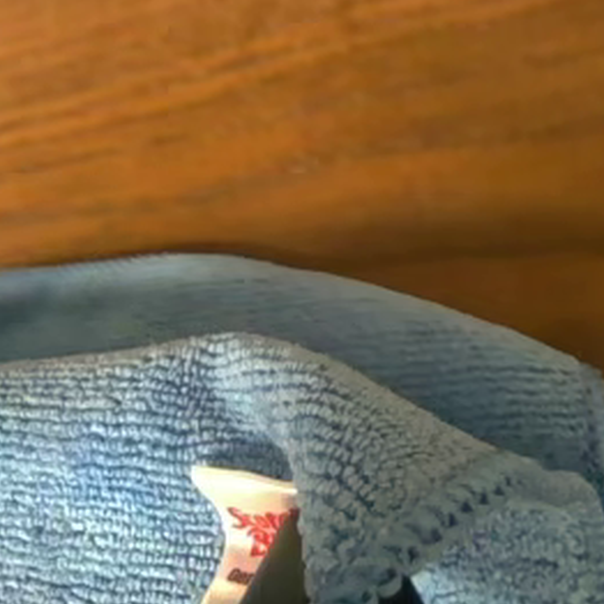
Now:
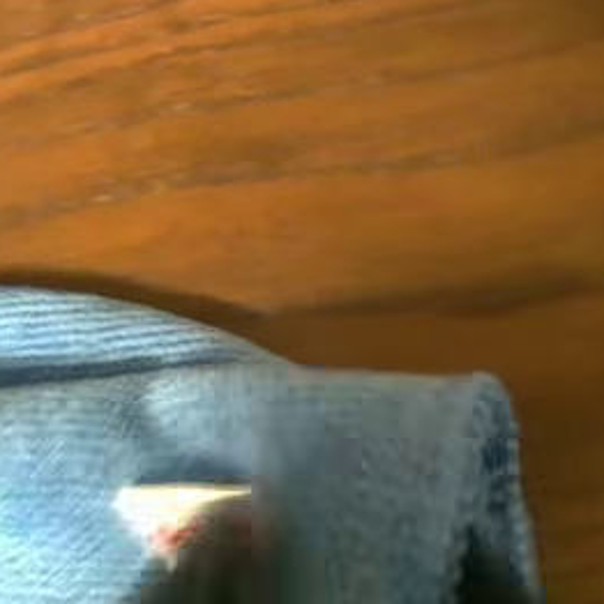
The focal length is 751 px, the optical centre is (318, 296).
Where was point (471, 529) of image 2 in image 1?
on the gripper
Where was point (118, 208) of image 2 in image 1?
[309, 178]
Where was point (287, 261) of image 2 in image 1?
[449, 215]
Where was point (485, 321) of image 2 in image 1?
out of view
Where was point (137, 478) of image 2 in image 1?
moved
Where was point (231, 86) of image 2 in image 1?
[398, 76]
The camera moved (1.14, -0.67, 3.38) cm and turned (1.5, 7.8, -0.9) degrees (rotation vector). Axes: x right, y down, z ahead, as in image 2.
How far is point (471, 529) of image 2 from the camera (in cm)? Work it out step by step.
Match in image 1: it moves with the camera, so can't triangulate
Depth ~ 8.2 cm
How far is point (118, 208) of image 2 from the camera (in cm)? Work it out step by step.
Match in image 1: (309, 178)
Lens distortion: small
With the camera's turn undone = (309, 178) rotated by (-1.5, -7.8, 0.9) degrees = (208, 196)
Parallax in x = 208 - 118 = 90 px
Pixels from centre = 208 - 318 = -110 px
Depth = (focal length * move right - pixels from centre * move ahead) / parallax = (751 * 1.14 - (-110) * 3.38) / 90 = (856.14 - (-371.8)) / 90 = 1227.94 / 90 = 13.6 cm
